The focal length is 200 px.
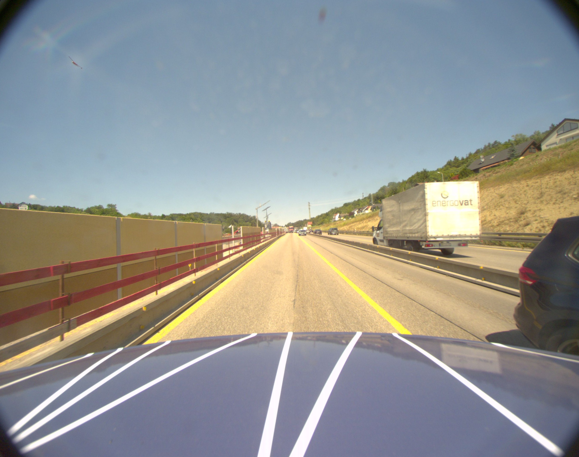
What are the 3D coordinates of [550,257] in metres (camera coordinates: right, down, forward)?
(3.66, 0.37, 2.86)

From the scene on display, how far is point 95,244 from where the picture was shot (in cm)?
895

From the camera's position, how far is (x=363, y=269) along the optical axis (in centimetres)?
802

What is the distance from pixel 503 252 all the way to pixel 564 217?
64.2 feet

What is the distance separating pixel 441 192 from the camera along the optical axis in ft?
25.6

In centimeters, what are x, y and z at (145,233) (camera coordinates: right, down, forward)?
(-858, 18, 1205)

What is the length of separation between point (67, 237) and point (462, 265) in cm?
1214

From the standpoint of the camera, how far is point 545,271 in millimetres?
2255

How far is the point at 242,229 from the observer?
35.2 metres

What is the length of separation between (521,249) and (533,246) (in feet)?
0.84

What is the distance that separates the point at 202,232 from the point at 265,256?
376 inches

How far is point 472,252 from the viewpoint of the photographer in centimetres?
276

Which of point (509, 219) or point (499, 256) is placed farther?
point (509, 219)

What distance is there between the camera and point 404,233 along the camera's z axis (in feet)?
34.0

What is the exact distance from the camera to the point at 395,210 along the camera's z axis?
11.1 m

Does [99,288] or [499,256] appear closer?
[499,256]

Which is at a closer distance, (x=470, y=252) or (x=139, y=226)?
(x=470, y=252)

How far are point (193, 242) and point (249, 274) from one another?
12.0m

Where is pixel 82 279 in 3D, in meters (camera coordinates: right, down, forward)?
(-3.32, 0.78, 3.24)

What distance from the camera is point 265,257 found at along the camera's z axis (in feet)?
41.2

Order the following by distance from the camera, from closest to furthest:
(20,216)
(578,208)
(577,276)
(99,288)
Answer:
1. (577,276)
2. (20,216)
3. (99,288)
4. (578,208)

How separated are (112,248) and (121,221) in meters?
1.47

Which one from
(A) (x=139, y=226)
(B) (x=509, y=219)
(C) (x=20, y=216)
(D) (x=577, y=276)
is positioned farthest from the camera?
(B) (x=509, y=219)
